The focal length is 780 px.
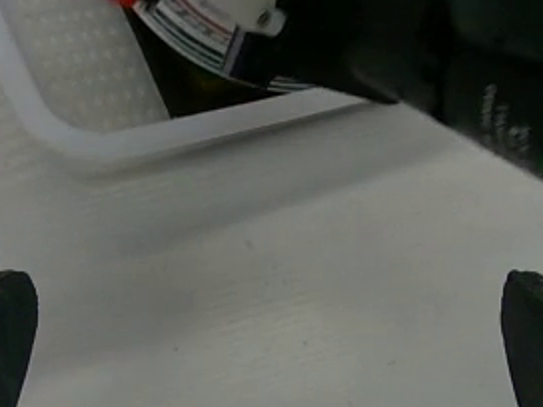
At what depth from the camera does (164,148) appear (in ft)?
1.17

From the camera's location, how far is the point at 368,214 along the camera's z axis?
1.613 feet

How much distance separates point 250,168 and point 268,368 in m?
0.12

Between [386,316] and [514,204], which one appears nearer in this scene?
[386,316]

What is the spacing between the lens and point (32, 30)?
1.529ft

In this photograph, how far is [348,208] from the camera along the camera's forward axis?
19.26 inches

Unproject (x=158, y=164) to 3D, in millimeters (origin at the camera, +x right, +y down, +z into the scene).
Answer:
(-66, -23, 459)

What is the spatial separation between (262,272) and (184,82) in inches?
4.59

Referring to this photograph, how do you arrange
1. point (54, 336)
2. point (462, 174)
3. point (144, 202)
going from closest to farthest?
1. point (54, 336)
2. point (144, 202)
3. point (462, 174)

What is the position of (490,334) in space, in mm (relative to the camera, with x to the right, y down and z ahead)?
(137, 82, 484)

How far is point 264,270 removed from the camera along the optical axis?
1.484 feet

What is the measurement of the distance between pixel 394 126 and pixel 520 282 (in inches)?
15.58

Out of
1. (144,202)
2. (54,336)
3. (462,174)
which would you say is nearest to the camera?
(54,336)

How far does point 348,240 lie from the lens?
479 millimetres

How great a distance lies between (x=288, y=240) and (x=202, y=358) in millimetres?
90

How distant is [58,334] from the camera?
0.40 metres

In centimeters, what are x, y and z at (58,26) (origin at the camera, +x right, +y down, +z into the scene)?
(-12.8, -10.7, 47.3)

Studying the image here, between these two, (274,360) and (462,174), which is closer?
(274,360)

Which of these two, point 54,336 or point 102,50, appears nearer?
point 54,336

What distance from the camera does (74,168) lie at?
0.44 m

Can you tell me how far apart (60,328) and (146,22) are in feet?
0.57

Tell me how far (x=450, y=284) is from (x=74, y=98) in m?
0.26

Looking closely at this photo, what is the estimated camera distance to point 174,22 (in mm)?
423
